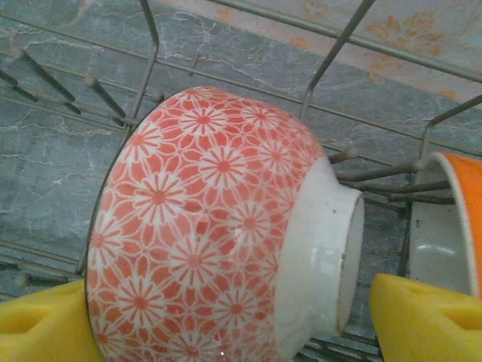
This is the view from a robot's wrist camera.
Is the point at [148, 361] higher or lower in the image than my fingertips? lower
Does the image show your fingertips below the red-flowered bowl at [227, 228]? yes
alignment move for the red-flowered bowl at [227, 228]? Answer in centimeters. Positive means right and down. -0.4, -3.2
